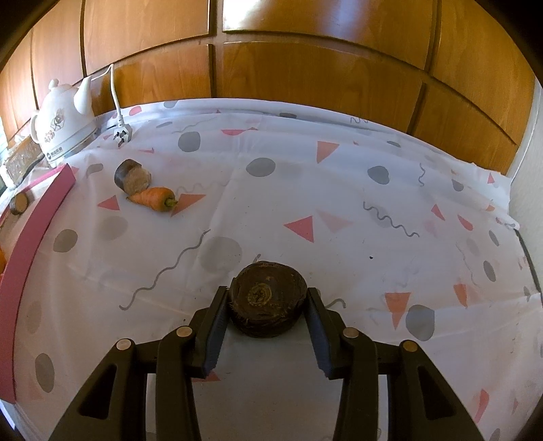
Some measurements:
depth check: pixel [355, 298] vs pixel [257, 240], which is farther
Pixel [257, 240]
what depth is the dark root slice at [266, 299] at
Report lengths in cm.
10.4 centimetres
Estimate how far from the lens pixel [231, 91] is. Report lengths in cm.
31.2 centimetres
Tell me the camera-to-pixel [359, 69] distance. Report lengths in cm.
24.2 centimetres
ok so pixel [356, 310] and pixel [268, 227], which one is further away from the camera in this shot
Pixel [268, 227]
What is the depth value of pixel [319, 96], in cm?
29.8 centimetres
